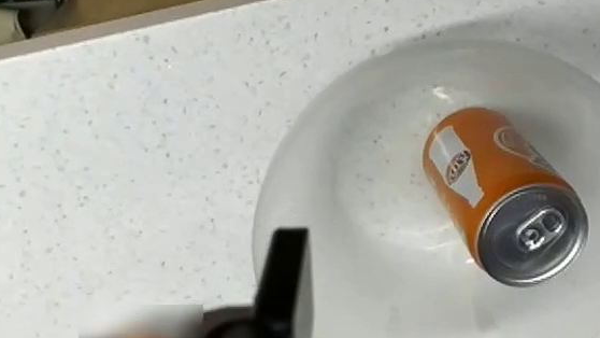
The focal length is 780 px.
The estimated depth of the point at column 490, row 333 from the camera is 44.3 cm.
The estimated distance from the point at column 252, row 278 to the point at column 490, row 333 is 14.4 cm.
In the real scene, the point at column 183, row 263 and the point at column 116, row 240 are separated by 4.0 cm, point to point.
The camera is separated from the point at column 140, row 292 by 47.4 cm.
